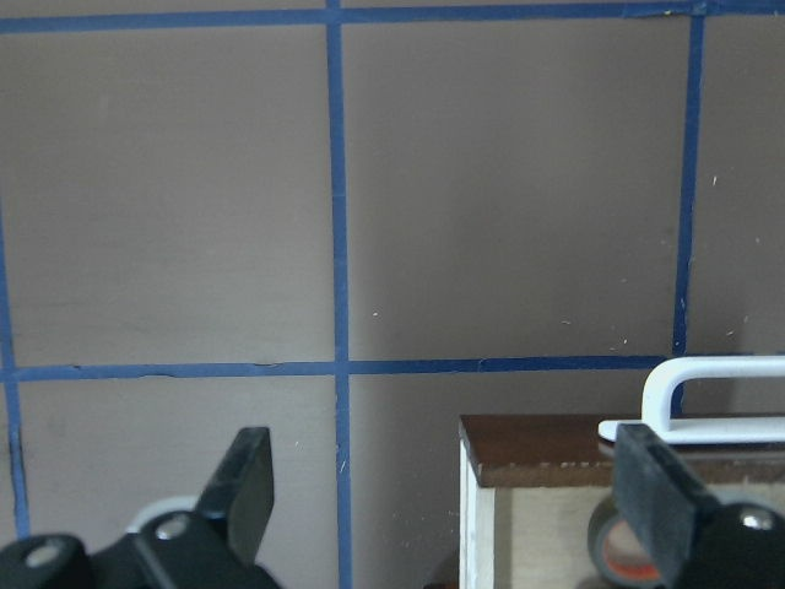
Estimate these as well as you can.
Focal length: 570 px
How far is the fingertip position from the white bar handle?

approx. 8.0 inches

